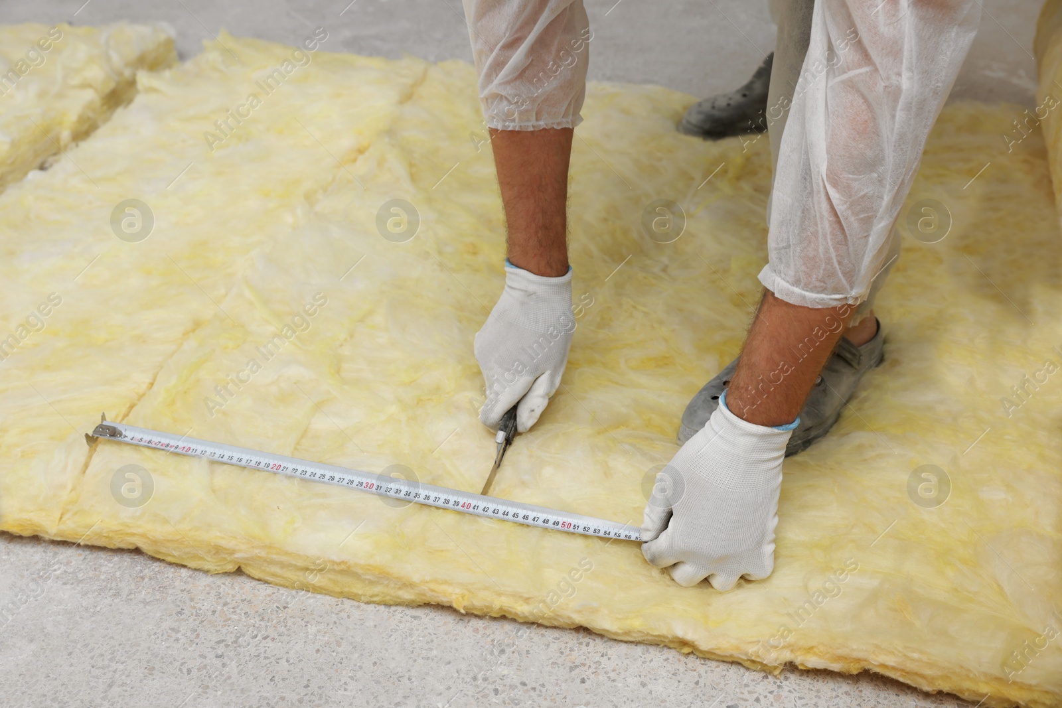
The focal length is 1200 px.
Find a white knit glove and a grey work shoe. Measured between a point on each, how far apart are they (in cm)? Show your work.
White knit glove: pixel (718, 504), depth ~ 99.1 cm
Grey work shoe: pixel (817, 400), depth ~ 113.8 cm
Difference in the image plane ~ 14.2 cm
Depth difference = 113.8 - 99.1 = 14.7 cm
Total distance = sqrt(difference in the image plane**2 + depth difference**2) = sqrt(14.2**2 + 14.7**2) = 20.4 cm
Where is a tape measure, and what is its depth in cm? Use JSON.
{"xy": [370, 482], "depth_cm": 106.4}
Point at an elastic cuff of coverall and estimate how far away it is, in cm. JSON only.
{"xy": [803, 294], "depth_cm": 91.3}
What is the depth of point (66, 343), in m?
1.203
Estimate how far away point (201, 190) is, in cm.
139.7
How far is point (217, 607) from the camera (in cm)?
101.8
